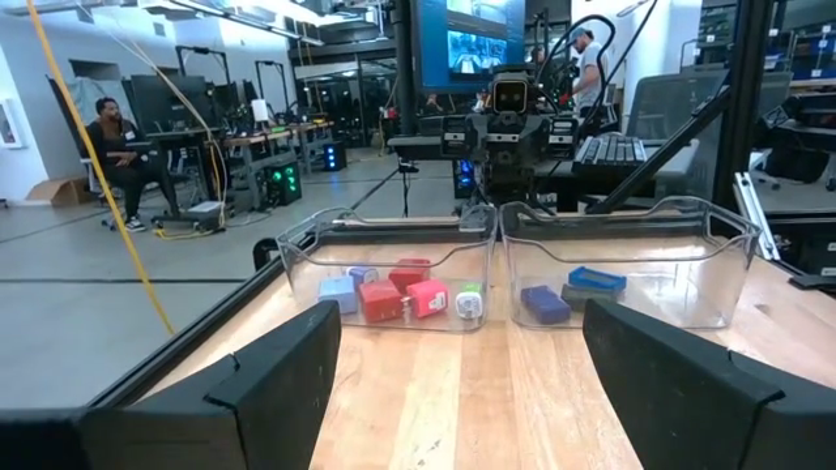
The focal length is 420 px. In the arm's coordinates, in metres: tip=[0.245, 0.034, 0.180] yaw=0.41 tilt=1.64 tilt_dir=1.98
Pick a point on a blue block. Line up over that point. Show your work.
Blue block: pixel (541, 300)
Spot straight below the gripper: below the picture
Gap right in the picture ≈ 0.106 m
Gap up in the picture ≈ 0.318 m
Picture right, in the arm's axes = (cos(yaw), sin(yaw)) = (cos(0.41), sin(0.41)) = (0.917, 0.399)
Picture up, in the arm's axes = (-sin(yaw), cos(yaw)) = (-0.399, 0.917)
Move = gap right * picture right + gap up * picture up = 0.106 * (0.917, 0.399) + 0.318 * (-0.399, 0.917) = (-0.030, 0.334) m
Goal = tip + move = (0.245, 0.034) + (-0.030, 0.334) = (0.215, 0.368) m
Length of the move = sqrt((-0.030)^2 + 0.334^2) = 0.335 m
Already lined up (within 0.02 m)? 0.335 >= 0.02, so no
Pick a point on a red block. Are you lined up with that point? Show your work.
Red block: pixel (405, 276)
Spot straight below the gripper: below the picture
Gap right in the picture ≈ -0.039 m
Gap up in the picture ≈ 0.356 m
Picture right, in the arm's axes = (cos(yaw), sin(yaw)) = (cos(0.41), sin(0.41)) = (0.917, 0.399)
Picture up, in the arm's axes = (-sin(yaw), cos(yaw)) = (-0.399, 0.917)
Move = gap right * picture right + gap up * picture up = -0.039 * (0.917, 0.399) + 0.356 * (-0.399, 0.917) = (-0.178, 0.311) m
Goal = tip + move = (0.245, 0.034) + (-0.178, 0.311) = (0.067, 0.345) m
Length of the move = sqrt((-0.178)^2 + 0.311^2) = 0.358 m
Lined up (within 0.02 m)? 0.358 >= 0.02, so no
